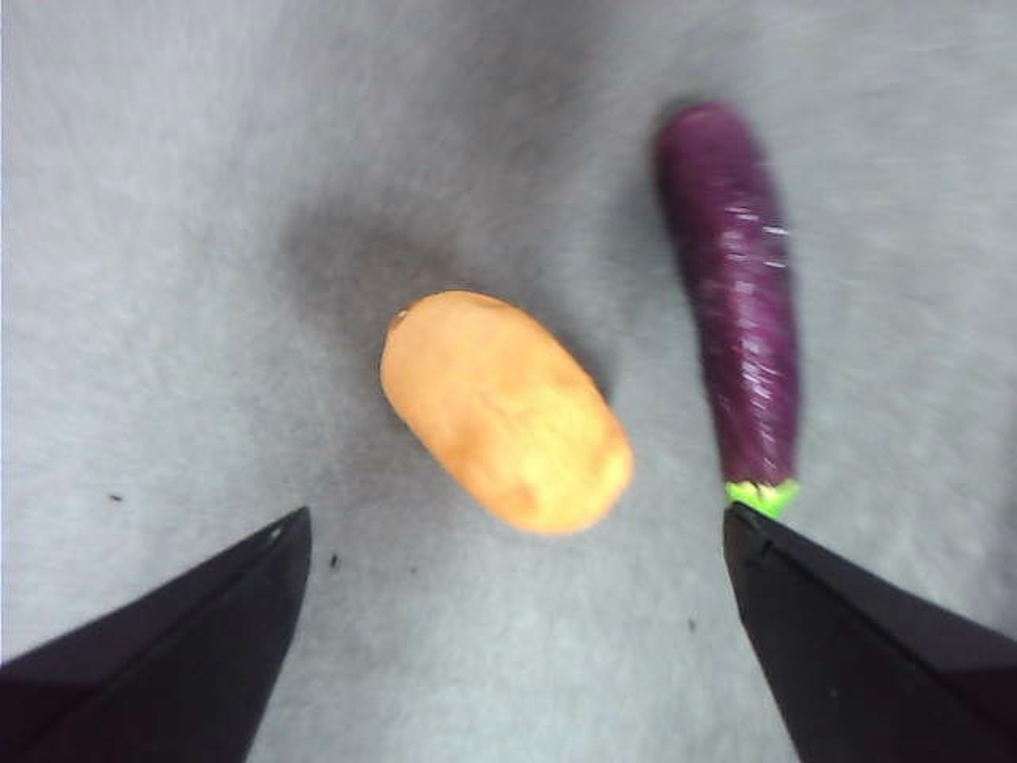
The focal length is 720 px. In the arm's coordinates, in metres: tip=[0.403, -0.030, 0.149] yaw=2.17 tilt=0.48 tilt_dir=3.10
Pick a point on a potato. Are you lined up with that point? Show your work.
Potato: at (506, 409)
Going straight down, the gripper lands at: (411, 463)
Error right in the image ≈ 0.021 m
Error up in the image ≈ 0.020 m
Image right, in the arm's axes = (cos(yaw), sin(yaw)) = (cos(2.17), sin(2.17)) = (-0.564, 0.826)
Image up, in the arm's axes = (-sin(yaw), cos(yaw)) = (-0.826, -0.564)
Move = error right × image right + error up × image up = 0.021 × (-0.564, 0.826) + 0.020 × (-0.826, -0.564) = (-0.028, 0.006) m
Goal = tip + move = (0.403, -0.030) + (-0.028, 0.006) = (0.375, -0.024) m
Distance to move = √((-0.028)² + 0.006²) = 0.029 m
Lined up (within 0.02 m)? 0.029 ≥ 0.02, so no
